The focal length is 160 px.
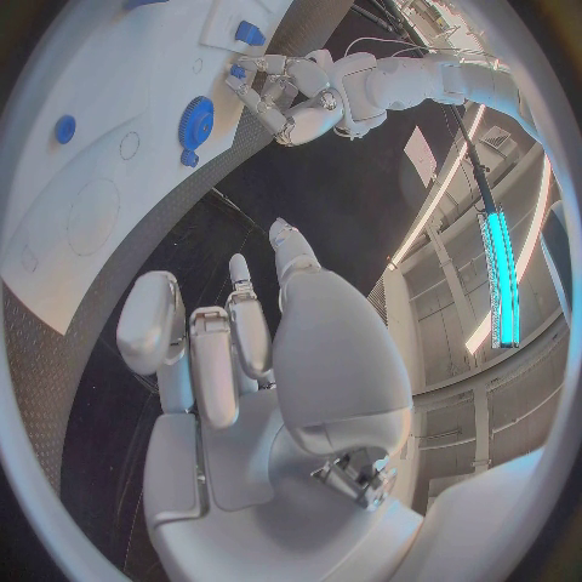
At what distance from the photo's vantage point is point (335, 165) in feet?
2.680

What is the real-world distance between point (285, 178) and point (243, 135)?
0.588 meters

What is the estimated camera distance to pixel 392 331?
68.43 inches

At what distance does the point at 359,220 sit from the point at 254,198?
0.664 meters

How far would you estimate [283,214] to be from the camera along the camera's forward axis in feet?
3.128

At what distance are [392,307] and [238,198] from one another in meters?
2.139

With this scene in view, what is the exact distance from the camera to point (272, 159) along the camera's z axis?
0.814 metres

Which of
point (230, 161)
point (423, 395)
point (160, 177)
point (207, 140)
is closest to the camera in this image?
point (160, 177)

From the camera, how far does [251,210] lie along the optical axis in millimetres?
945

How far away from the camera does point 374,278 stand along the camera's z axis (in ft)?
3.659

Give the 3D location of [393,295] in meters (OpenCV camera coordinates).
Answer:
(1.597, 0.064, 2.124)

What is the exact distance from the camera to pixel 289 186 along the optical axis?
2.893 feet

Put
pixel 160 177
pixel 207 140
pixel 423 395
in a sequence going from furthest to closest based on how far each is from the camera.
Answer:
1. pixel 423 395
2. pixel 207 140
3. pixel 160 177

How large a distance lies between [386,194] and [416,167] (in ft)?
0.954

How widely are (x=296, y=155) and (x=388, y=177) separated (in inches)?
22.94

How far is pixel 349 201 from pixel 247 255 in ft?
2.183

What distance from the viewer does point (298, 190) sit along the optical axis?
89.3 centimetres

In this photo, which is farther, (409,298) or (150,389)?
(409,298)

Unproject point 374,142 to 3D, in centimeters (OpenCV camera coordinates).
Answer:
(52.1, -69.6, 73.3)

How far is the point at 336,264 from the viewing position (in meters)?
1.086

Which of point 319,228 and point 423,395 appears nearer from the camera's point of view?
point 319,228

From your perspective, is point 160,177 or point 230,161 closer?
point 160,177

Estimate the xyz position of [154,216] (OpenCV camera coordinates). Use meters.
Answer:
(-0.190, -0.086, 0.184)
